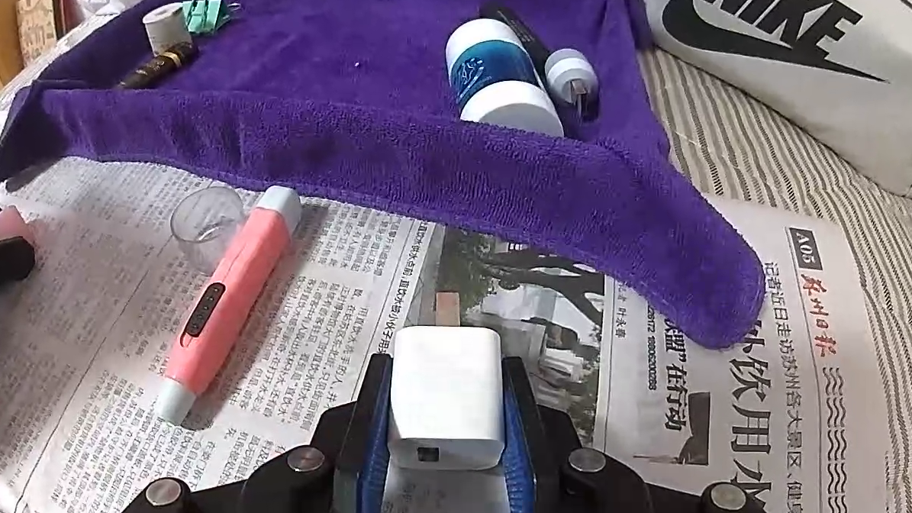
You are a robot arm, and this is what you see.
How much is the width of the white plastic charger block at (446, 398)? Around 2.5 cm.
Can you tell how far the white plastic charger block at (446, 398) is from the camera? Around 10.0 cm.
